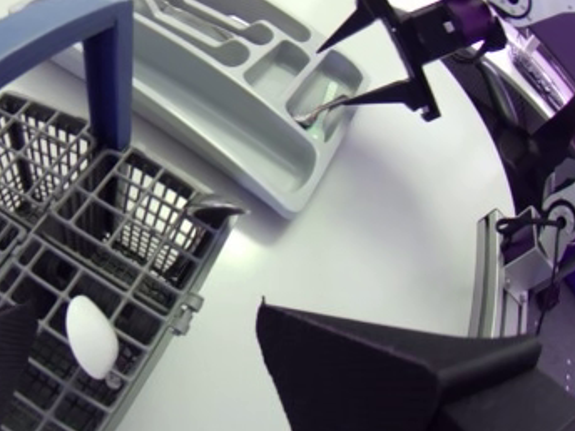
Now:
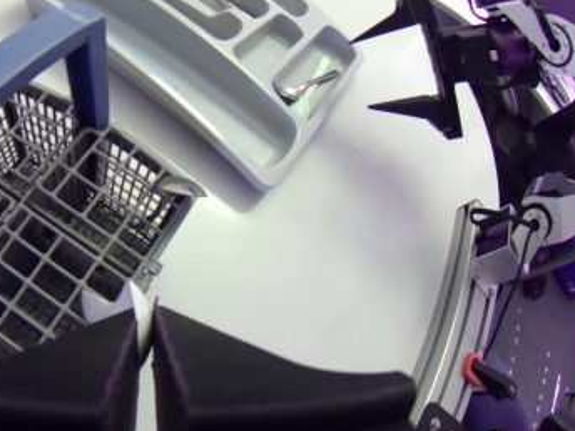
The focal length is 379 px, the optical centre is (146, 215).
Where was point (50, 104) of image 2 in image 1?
[63, 126]
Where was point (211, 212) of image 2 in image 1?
[235, 246]
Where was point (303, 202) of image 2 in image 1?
[328, 230]
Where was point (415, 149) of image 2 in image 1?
[427, 171]
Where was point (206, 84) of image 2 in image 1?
[218, 115]
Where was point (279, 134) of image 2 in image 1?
[298, 161]
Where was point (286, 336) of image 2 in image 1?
hidden
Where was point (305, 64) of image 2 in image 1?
[314, 90]
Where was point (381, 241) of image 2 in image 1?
[410, 262]
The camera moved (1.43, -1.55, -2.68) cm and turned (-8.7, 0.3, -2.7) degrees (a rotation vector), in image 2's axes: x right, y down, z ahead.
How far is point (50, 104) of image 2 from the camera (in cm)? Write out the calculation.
Same point in image 1: (63, 126)
Lens distortion: too large to triangulate
Depth by eye ≈ 21.5 cm
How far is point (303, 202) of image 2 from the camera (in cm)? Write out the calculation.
Same point in image 1: (328, 230)
Lens distortion: too large to triangulate
Depth by eye ≈ 35.1 cm
